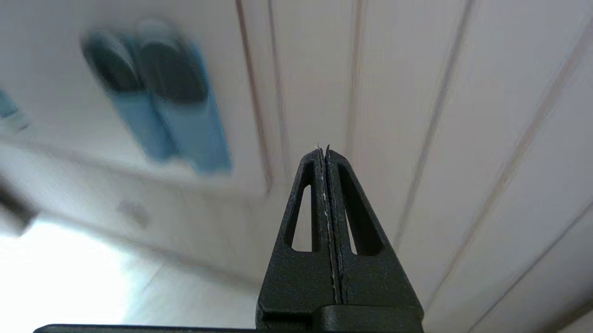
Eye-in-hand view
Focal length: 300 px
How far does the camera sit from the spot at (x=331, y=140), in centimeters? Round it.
48 cm
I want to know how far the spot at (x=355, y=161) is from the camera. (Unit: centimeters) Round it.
49 cm
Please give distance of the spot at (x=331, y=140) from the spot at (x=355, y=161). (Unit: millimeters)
52 mm
